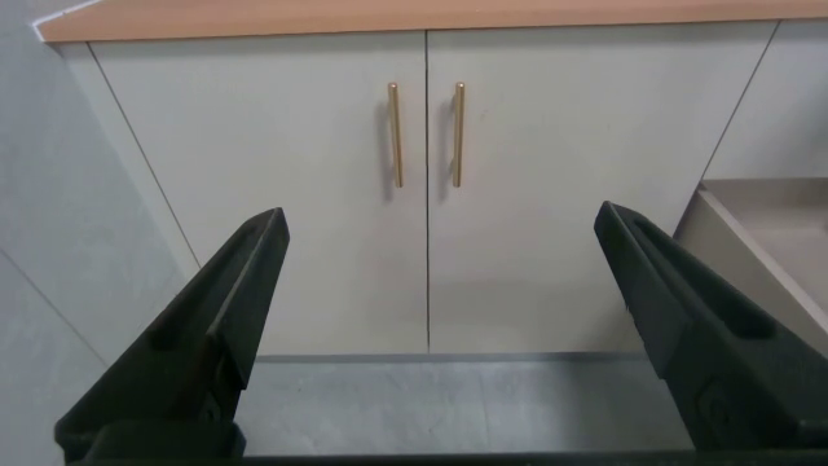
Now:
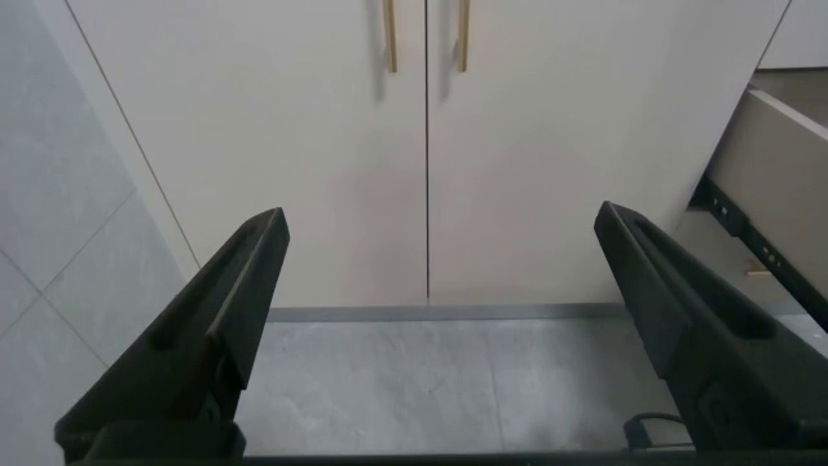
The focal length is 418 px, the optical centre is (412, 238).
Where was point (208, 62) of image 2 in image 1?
[244, 175]
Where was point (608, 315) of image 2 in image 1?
[591, 357]
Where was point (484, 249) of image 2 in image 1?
[478, 310]
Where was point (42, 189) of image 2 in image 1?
[109, 287]
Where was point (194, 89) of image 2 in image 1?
[231, 195]
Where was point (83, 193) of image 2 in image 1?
[138, 282]
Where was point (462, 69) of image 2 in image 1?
[457, 184]
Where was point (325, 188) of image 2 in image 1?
[339, 265]
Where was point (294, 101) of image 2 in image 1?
[315, 203]
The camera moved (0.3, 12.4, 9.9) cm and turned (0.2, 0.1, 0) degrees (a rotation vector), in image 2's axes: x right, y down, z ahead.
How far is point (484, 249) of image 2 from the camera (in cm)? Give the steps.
In image 1: (478, 310)
Lens distortion: small
Corrected for the turn = (478, 310) rotated by (-0.2, -0.1, 0) degrees = (477, 311)
Disparity in y = 311 - 249 = 62 px
Pixels from centre = 311 - 238 = 73 px
Depth = (focal length × move down - pixels from centre × move ahead) / disparity = (418 × 12.4 - 73 × 9.9) / 62 = (5183.2 - 722.7) / 62 = 4460.5 / 62 = 71.9 cm
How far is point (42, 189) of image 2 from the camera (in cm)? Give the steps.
In image 1: (109, 287)
Lens distortion: too large to triangulate
Depth ≈ 46.1 cm
